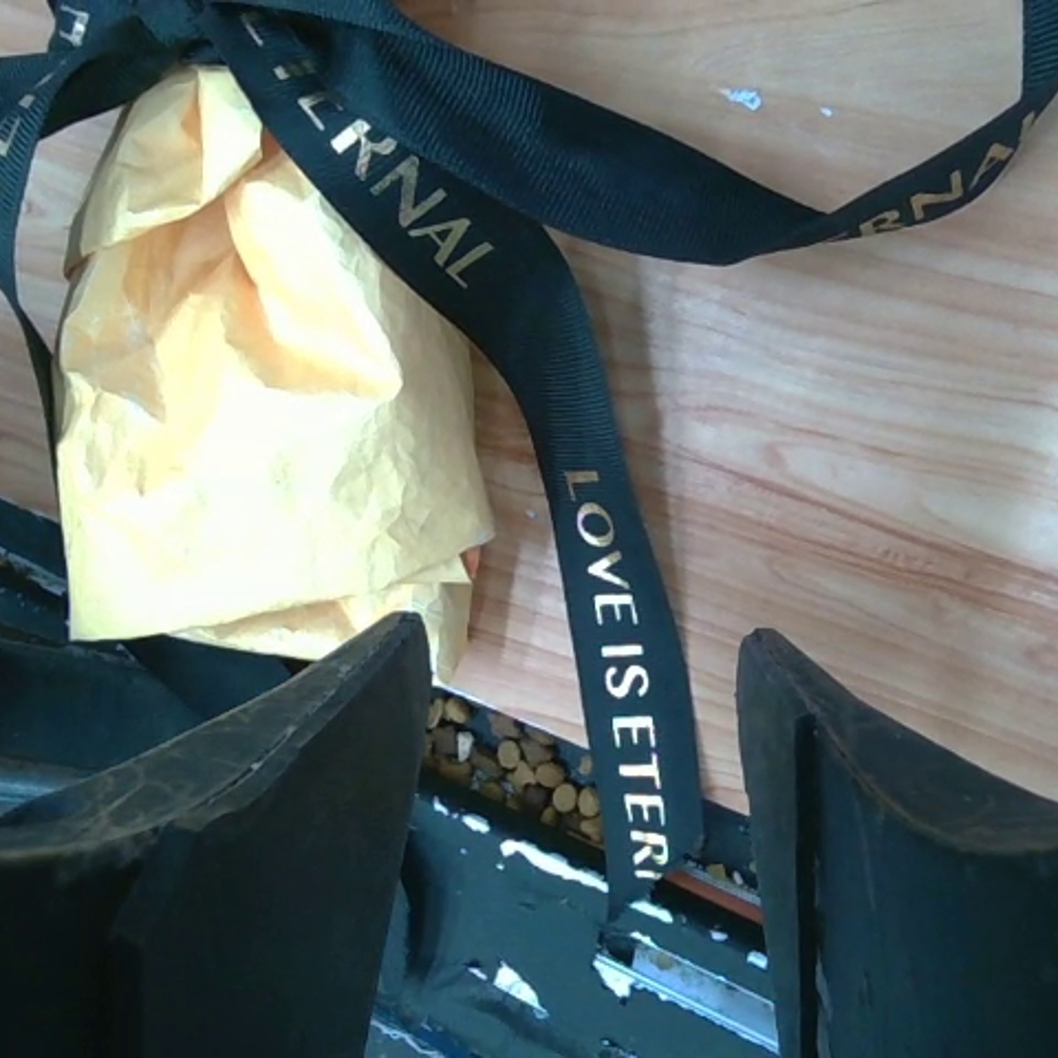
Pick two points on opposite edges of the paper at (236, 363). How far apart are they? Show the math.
True span: about 7.5 cm
Edge pixels: (61, 344), (470, 389)
Span in the image = sqrt((470 - 61)^2 + (389 - 344)^2) = 411 px
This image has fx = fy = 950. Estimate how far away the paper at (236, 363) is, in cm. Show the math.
Depth = focal length * true span / span in the image = 950 * 7.5 / 411 = 17.3 cm
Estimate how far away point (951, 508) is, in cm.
17.4
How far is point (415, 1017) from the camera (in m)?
0.237
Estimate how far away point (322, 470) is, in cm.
17.0
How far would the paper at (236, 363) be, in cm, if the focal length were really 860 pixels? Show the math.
Depth = focal length * true span / span in the image = 860 * 7.5 / 411 = 15.7 cm
